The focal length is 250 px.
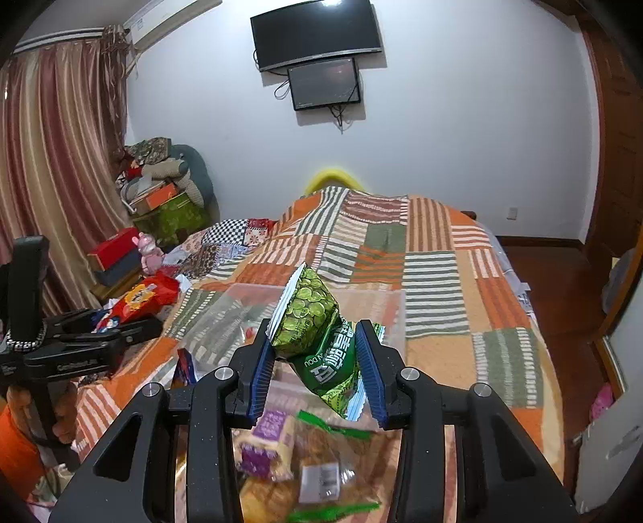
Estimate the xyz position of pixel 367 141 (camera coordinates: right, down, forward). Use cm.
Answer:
(32.0, -74.6, 132.6)

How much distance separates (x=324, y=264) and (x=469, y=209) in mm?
1359

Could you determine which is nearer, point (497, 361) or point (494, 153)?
point (497, 361)

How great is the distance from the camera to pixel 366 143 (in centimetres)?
133.5

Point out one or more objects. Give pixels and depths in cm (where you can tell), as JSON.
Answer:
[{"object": "green pea packet", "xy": [318, 334], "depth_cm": 11.2}, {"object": "clear plastic bin", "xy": [241, 298]}]

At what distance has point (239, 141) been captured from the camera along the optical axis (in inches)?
58.15

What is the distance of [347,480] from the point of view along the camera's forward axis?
0.445 ft

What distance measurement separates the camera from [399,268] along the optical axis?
0.535 meters

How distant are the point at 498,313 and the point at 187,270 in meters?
1.029

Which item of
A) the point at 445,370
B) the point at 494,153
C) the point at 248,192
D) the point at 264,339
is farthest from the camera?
the point at 248,192

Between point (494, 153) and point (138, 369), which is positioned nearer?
point (138, 369)

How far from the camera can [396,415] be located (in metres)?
0.063

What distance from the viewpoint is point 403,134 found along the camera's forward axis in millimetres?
1247

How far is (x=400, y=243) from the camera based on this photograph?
1.971 ft

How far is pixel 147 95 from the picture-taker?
1.329 meters

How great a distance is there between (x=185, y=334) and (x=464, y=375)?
1.388ft

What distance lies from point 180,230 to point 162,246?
0.355 meters

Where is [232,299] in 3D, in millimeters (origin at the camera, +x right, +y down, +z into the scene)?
(-148, 59, 435)
